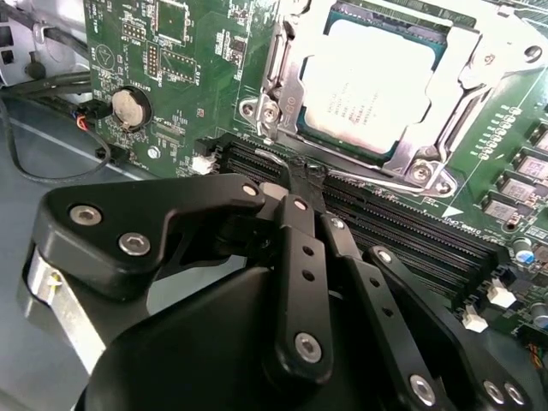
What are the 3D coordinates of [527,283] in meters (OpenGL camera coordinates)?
(0.101, -0.032, -0.134)

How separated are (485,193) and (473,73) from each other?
0.165ft

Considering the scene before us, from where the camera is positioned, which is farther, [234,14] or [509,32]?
[234,14]

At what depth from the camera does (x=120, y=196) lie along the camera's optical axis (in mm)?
81

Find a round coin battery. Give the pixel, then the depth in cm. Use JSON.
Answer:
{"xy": [130, 107], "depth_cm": 17.9}

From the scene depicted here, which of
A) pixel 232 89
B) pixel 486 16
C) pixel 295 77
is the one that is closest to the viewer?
pixel 486 16

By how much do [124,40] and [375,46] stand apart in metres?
0.122

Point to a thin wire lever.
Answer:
(377, 180)

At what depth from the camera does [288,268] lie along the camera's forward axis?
0.269 ft

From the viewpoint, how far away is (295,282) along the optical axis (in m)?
0.078

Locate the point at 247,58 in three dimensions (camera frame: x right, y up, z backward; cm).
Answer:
(-1.1, 6.3, -14.8)

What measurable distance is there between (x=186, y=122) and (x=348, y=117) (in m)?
0.086

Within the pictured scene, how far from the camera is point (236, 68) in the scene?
15.3 cm

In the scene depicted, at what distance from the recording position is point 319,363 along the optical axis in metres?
0.061

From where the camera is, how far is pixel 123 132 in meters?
0.199

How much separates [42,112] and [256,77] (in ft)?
0.566

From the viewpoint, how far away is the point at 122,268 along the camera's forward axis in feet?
0.212

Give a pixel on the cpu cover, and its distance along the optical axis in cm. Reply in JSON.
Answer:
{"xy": [474, 52], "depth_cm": 11.3}

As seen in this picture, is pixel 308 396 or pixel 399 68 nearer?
pixel 308 396

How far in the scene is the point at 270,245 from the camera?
10.9 centimetres

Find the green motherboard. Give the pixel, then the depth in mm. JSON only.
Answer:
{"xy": [205, 51], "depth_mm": 154}
